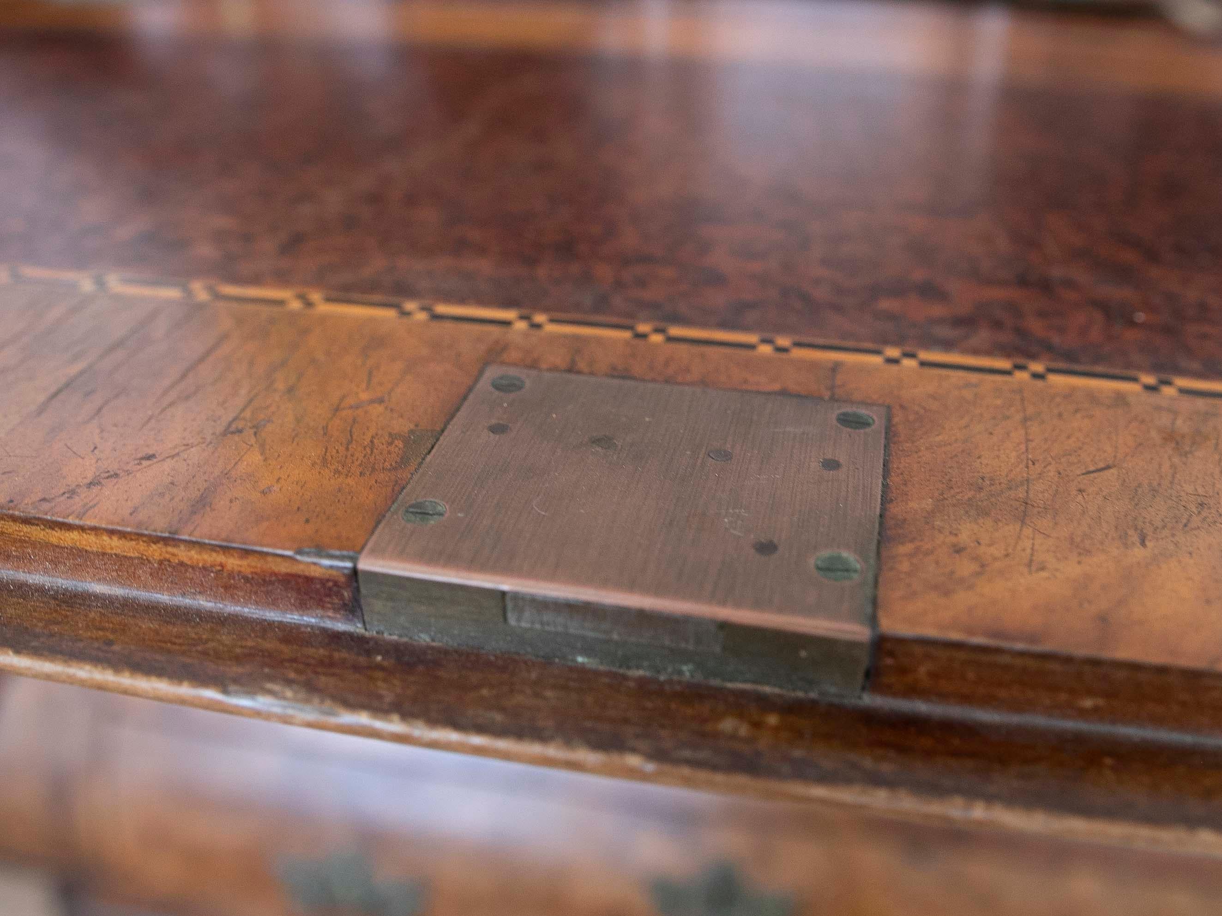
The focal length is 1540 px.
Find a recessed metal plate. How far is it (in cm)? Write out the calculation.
Position in the image: (641, 531)
Edges: (384, 523), (874, 535)
Apparent size = √((874 − 384)² + (535 − 523)²) = 490 px
Actual size ≈ 6.2 cm
Depth = focal length × actual size / apparent size = 1540 × 6.2 / 490 = 19.5 cm
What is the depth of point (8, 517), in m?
0.200
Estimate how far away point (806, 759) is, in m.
0.187
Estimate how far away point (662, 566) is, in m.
0.189
